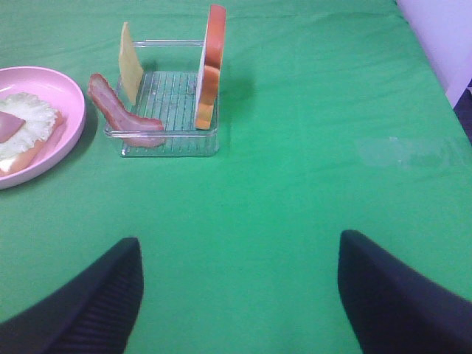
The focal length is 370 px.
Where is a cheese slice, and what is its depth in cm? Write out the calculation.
Pixel: (131, 70)
Endpoints: (123, 24), (136, 96)
Size in pixels = √((136 - 123)² + (96 - 24)²) = 73 px
Physical size ≈ 9.7 cm
Depth = focal length · physical size / size in pixels = 370 · 9.7 / 73 = 49.2 cm
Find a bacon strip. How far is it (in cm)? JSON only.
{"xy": [122, 121], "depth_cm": 44.7}
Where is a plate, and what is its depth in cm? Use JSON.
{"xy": [54, 88], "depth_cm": 52.6}
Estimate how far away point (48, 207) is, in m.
0.41
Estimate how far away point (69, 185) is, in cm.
43.5
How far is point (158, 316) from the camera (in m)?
0.34
